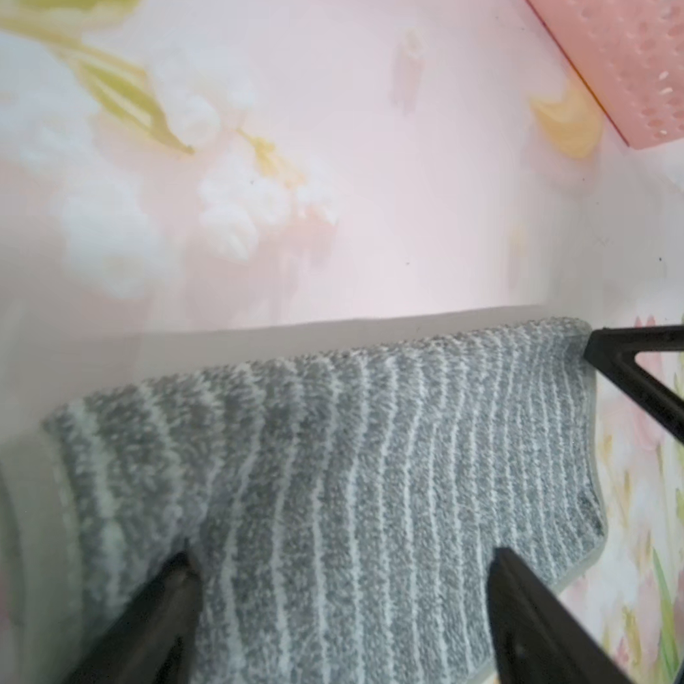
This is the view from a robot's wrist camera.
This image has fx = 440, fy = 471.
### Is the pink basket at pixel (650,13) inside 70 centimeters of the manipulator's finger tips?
yes

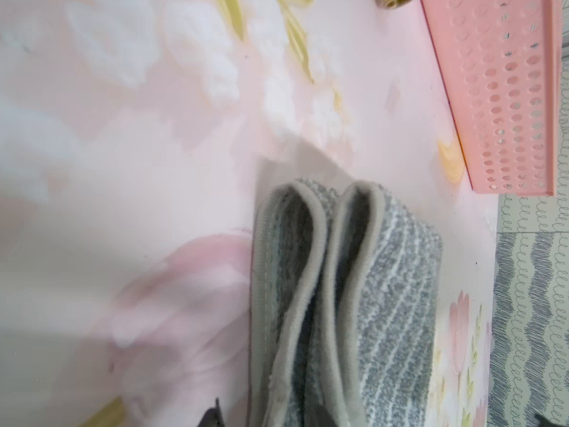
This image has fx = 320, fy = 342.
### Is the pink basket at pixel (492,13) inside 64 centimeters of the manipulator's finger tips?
yes

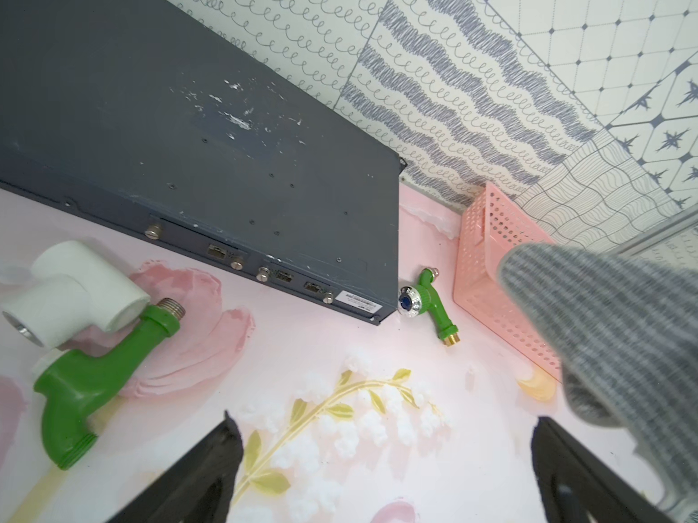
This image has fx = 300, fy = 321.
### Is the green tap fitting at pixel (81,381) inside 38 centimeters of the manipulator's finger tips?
yes

